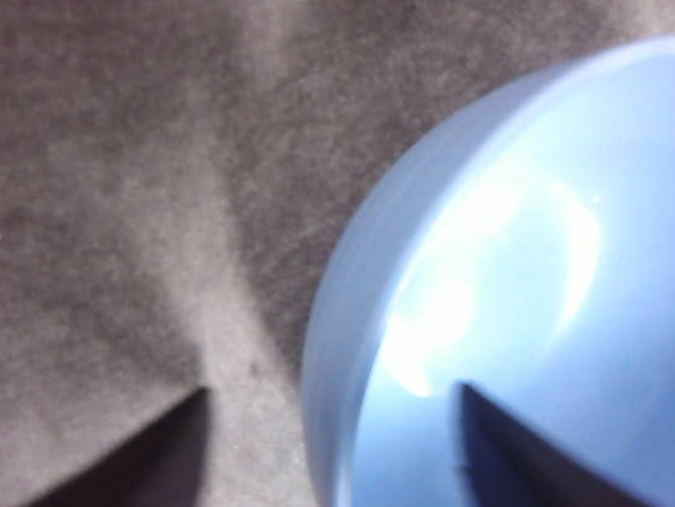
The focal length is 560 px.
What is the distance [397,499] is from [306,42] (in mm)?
113

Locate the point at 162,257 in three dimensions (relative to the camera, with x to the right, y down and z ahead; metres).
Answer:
(-0.038, 0.001, 0.121)

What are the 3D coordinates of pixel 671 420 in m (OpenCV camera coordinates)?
(0.095, 0.047, 0.159)

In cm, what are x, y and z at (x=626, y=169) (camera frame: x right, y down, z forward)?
(7.5, -2.2, 14.6)

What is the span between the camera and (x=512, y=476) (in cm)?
8.9

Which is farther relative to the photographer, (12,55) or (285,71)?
(285,71)

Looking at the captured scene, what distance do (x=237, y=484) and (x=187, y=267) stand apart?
0.197ft

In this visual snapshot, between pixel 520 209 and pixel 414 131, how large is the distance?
0.04 metres

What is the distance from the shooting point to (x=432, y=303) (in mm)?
149

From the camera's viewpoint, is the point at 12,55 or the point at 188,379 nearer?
the point at 12,55

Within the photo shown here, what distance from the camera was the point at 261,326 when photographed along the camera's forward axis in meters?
0.14

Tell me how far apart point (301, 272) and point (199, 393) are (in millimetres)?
38

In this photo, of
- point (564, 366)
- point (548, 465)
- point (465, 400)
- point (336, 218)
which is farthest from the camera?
point (564, 366)

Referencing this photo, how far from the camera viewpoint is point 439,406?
0.518 ft

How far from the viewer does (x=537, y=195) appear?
6.00 inches

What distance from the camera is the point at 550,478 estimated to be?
0.08 m

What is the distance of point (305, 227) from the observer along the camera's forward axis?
0.442 feet

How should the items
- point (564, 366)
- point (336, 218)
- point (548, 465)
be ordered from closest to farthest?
1. point (548, 465)
2. point (336, 218)
3. point (564, 366)

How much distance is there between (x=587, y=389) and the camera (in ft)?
0.55

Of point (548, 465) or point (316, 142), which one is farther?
point (316, 142)

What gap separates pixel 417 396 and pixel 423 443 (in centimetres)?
1.3

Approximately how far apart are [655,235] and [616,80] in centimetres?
5.9

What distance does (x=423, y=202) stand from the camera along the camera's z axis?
0.275ft
